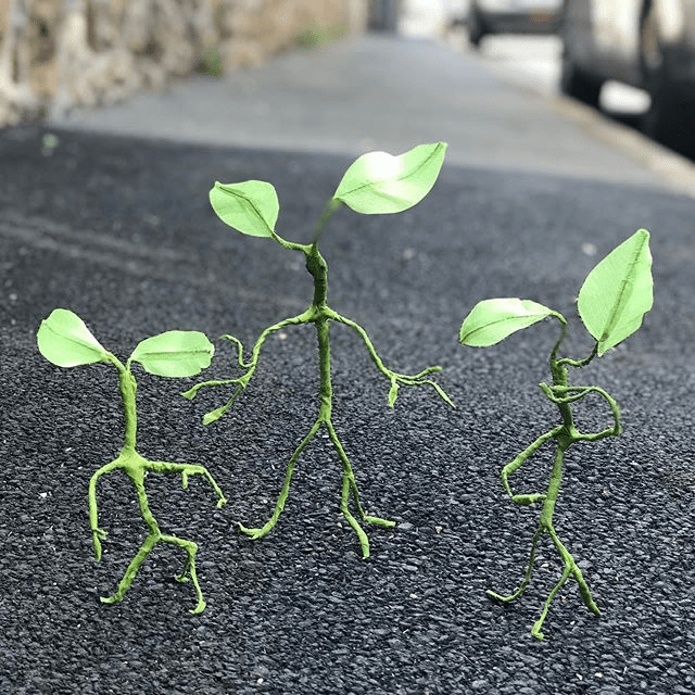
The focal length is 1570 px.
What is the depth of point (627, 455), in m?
0.763
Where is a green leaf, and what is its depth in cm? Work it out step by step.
Location: (618, 292)
Edges: (597, 353), (643, 229)
Span in pixels = √((643 - 597)² + (353 - 229)²) = 132 px
True span ≈ 4.8 cm
Depth = focal length × true span / span in pixels = 1570 × 4.8 / 132 = 57.1 cm
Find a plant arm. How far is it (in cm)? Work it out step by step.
Location: (391, 374)
Edges: (329, 315), (453, 407)
Span in pixels = √((453 - 329)² + (407 - 315)²) = 154 px
True span ≈ 6.0 cm
Depth = focal length × true span / span in pixels = 1570 × 6.0 / 154 = 61.2 cm
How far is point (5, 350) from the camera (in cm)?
85.8
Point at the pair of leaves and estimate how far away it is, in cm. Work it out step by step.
Location: (353, 190)
Edges: (216, 212), (440, 168)
Span in pixels = √((440 - 216)² + (212 - 168)²) = 228 px
True span ≈ 8.1 cm
Depth = focal length × true span / span in pixels = 1570 × 8.1 / 228 = 55.8 cm
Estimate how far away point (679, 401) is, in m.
0.854
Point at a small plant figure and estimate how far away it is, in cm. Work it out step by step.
Location: (258, 220)
Edges: (262, 536), (363, 155)
Span in pixels = √((363 - 262)² + (536 - 155)²) = 394 px
True span ≈ 14.1 cm
Depth = focal length × true span / span in pixels = 1570 × 14.1 / 394 = 56.2 cm
